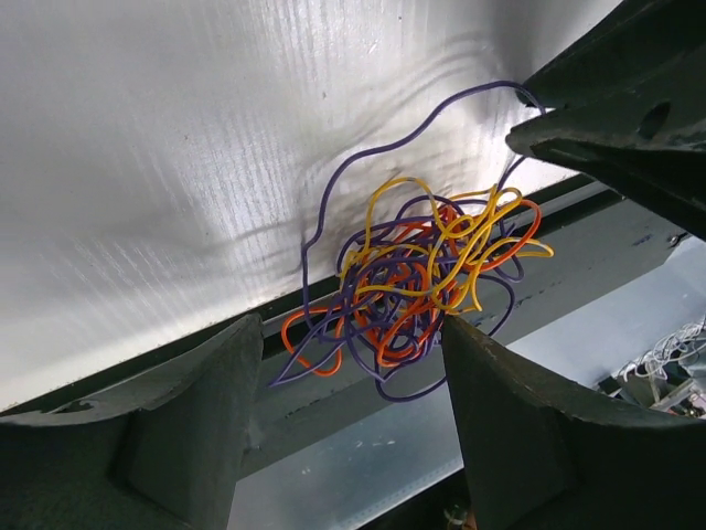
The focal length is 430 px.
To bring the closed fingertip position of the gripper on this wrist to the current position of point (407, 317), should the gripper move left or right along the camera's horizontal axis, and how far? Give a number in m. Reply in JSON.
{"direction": "right", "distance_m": 0.023}

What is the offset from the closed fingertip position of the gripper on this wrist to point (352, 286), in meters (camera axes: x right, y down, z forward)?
(0.003, -0.014, 0.017)

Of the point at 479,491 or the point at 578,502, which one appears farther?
the point at 479,491

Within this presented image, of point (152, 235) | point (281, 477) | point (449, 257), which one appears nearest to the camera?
point (152, 235)

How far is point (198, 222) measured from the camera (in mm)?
135

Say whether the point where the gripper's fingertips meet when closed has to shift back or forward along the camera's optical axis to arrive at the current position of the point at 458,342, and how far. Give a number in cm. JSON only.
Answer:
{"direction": "back", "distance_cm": 2.4}

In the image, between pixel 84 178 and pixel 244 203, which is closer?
pixel 84 178

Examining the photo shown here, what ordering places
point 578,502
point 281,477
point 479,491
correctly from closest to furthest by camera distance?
point 578,502 → point 479,491 → point 281,477

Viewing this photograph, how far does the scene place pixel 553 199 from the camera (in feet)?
0.742

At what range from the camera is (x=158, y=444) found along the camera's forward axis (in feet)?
0.236

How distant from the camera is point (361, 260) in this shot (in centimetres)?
17.2

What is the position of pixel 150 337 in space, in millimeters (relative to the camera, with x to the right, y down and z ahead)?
(-75, 22, 163)

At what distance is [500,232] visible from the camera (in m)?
0.224

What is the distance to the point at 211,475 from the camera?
9.8 centimetres

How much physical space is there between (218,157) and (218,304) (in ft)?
0.215

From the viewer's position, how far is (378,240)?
0.174 m

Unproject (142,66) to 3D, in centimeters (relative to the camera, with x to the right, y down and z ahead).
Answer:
(-4.6, -4.7, 9.6)

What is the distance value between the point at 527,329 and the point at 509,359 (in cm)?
26.8

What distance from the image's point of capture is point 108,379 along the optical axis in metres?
0.171

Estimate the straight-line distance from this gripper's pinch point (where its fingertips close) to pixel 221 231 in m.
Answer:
0.052

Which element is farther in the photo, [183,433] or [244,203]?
[244,203]

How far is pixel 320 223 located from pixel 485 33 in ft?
0.265

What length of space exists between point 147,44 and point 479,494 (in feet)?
0.424

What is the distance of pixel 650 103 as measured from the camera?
0.092m

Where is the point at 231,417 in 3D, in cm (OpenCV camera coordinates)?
(-3.0, 3.6, 11.1)

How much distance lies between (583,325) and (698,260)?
0.154 metres

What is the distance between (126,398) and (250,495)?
299 millimetres
